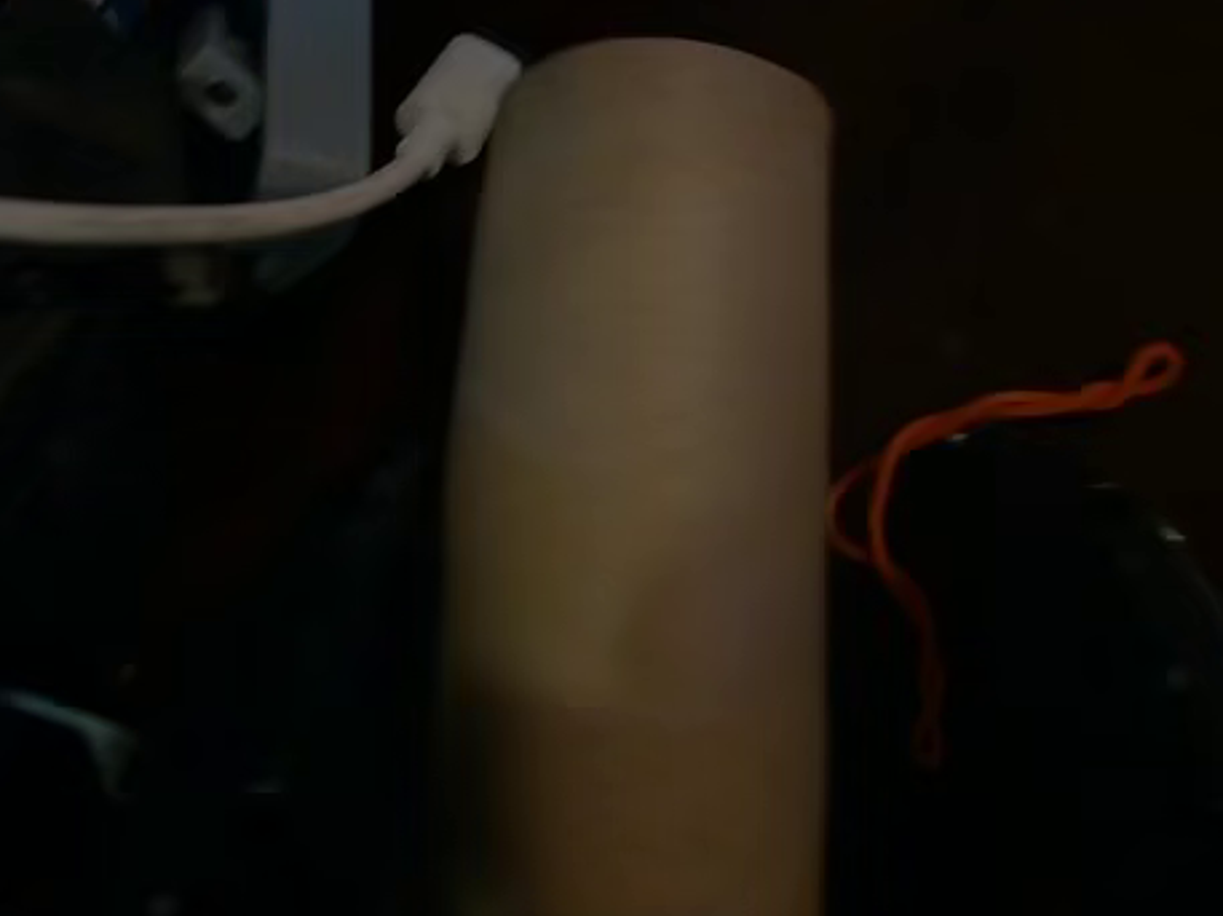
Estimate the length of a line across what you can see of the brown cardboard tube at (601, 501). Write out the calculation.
Real span ≈ 3.2 cm
Opposite edges: (446, 501), (824, 503)
Span in the image = √((824 − 446)² + (503 − 501)²) = 378 px
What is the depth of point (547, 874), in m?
0.08
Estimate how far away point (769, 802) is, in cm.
8.3
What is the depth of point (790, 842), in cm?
8.4
